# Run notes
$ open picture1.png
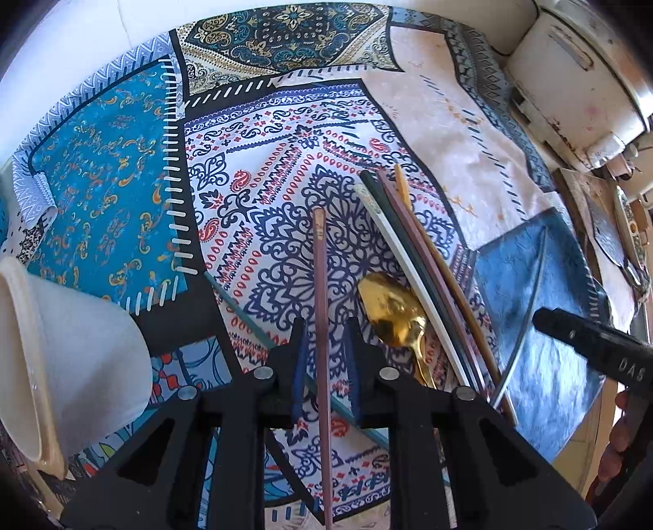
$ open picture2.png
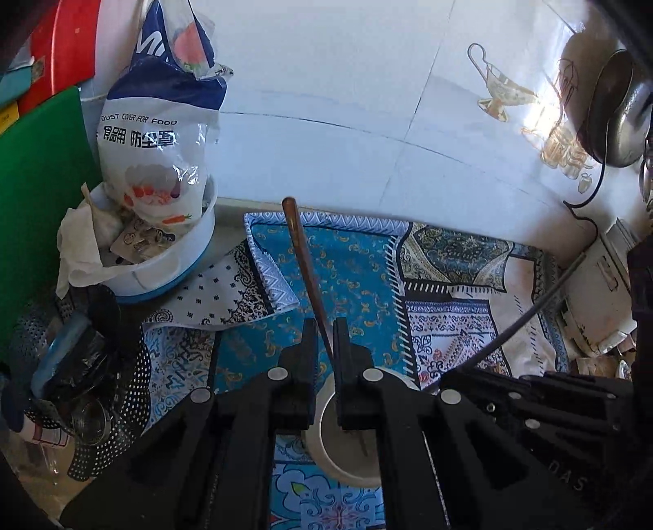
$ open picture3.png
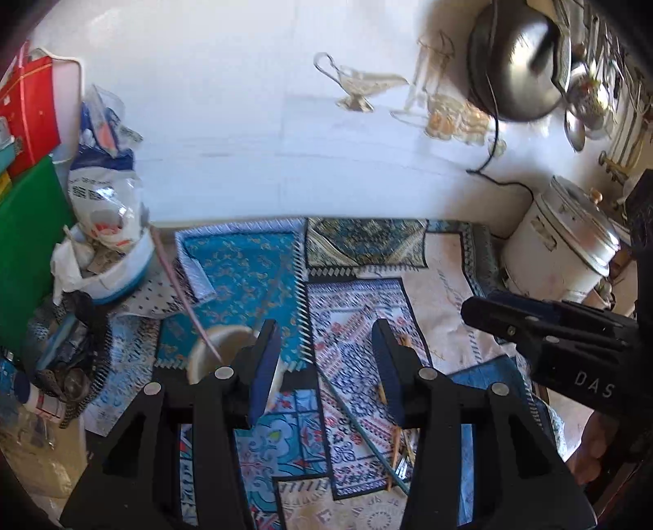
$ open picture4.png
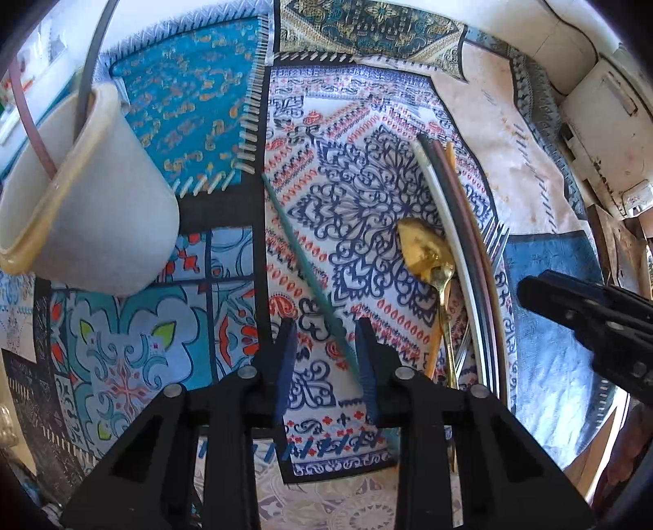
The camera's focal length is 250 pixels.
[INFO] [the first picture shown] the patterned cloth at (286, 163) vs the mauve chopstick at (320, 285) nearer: mauve chopstick
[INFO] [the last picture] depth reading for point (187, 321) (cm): 12.1
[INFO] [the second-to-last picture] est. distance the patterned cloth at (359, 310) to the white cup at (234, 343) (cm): 21.1
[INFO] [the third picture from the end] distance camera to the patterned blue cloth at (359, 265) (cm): 35.9
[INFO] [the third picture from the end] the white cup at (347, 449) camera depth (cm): 14.1
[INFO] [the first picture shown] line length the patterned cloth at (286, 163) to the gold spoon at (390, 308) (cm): 11.6
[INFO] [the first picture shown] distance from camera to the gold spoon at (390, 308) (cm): 14.2
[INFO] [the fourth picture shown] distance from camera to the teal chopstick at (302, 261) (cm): 13.8
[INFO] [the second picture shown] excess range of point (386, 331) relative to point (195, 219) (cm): 8.2
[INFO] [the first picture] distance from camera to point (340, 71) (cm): 19.4
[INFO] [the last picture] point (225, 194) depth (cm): 14.3
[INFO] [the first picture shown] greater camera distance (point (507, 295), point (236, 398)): point (507, 295)
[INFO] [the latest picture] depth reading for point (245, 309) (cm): 12.8
